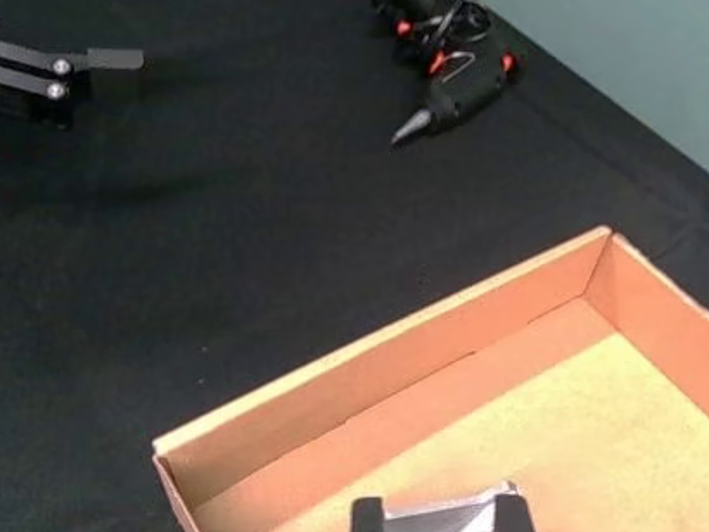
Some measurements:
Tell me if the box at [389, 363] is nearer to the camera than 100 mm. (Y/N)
N.
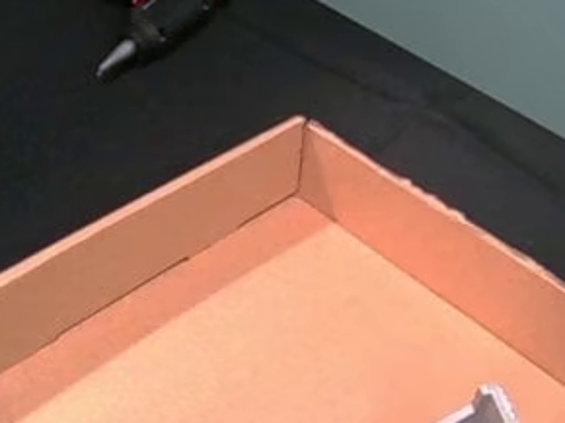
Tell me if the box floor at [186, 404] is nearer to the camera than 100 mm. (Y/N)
N.
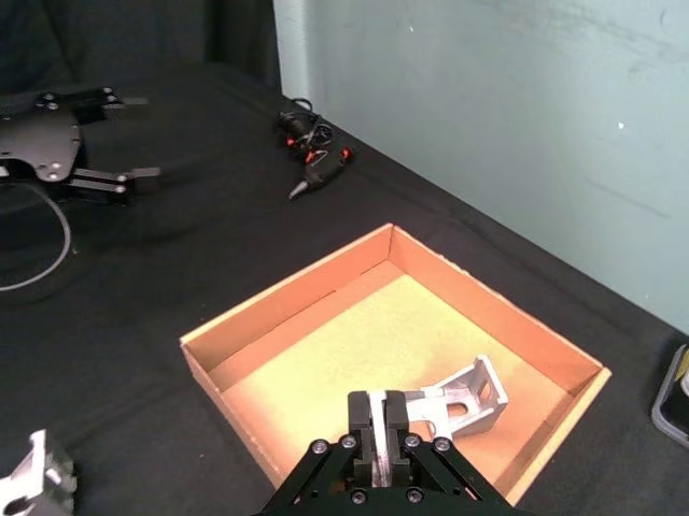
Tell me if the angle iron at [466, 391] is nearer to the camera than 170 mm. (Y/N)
N.
